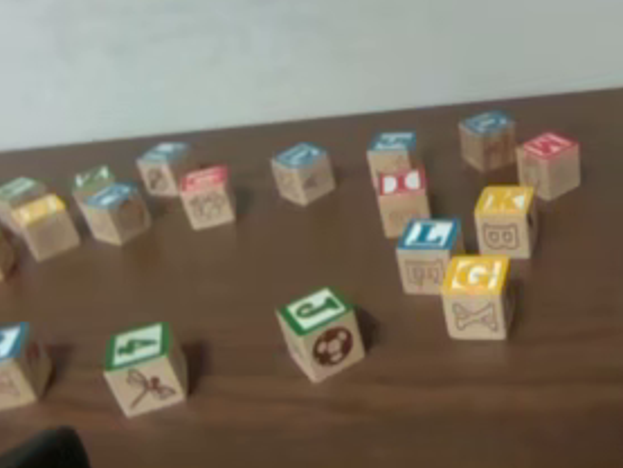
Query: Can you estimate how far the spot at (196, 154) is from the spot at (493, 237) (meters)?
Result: 0.313m.
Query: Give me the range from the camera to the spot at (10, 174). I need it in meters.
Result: 0.690m.
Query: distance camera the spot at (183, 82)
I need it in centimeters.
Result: 65.9cm.
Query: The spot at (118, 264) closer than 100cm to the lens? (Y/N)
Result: Y.
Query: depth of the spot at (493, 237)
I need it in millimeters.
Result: 401mm.
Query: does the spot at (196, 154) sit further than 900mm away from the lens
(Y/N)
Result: N.
